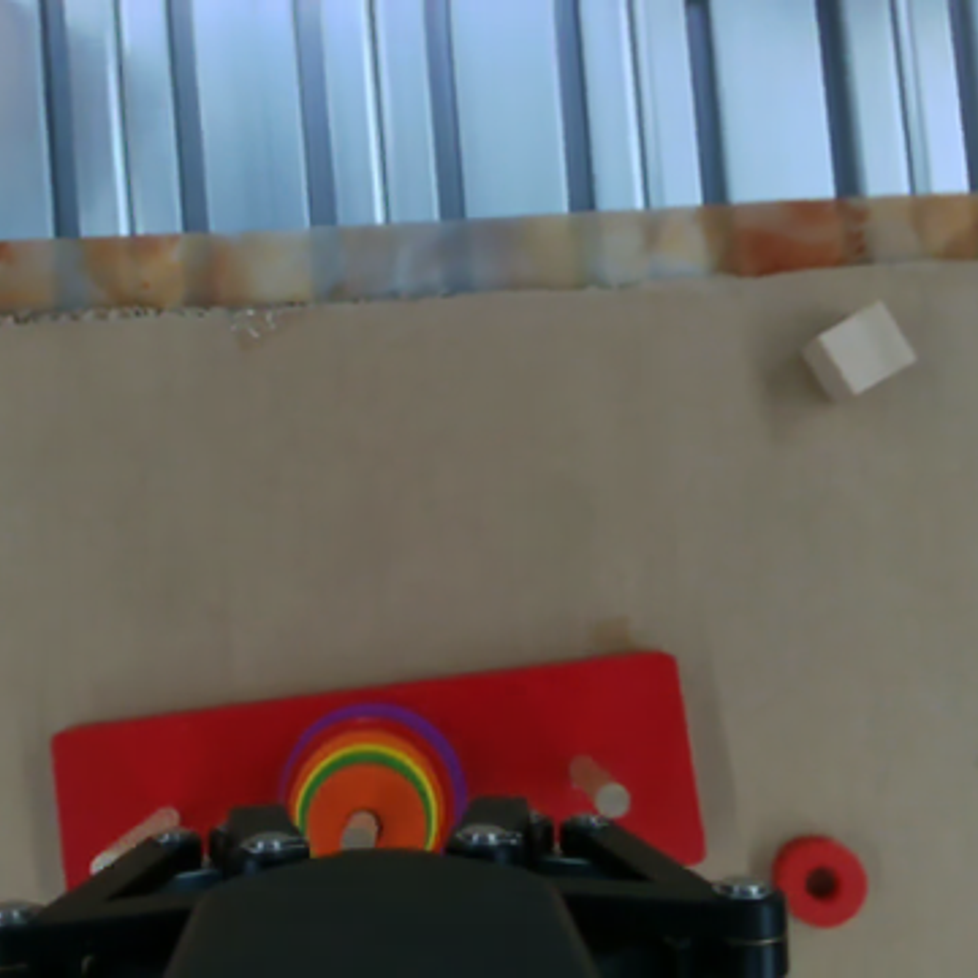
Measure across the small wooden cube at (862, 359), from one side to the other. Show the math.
True size: about 2.0 cm
Edge pixels: (840, 323), (876, 383)
Size in pixels = sqrt((876 - 840)^2 + (383 - 323)^2) = 70 px
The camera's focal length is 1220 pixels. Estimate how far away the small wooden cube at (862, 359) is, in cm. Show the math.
Distance from the camera = focal length * true size / size in pixels = 1220 * 2.0 / 70 = 34.9 cm
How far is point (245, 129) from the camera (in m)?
0.385
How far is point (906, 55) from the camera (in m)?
0.379
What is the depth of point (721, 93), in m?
0.381
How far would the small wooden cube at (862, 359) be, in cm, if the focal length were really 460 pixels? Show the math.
Distance from the camera = focal length * true size / size in pixels = 460 * 2.0 / 70 = 13.1 cm
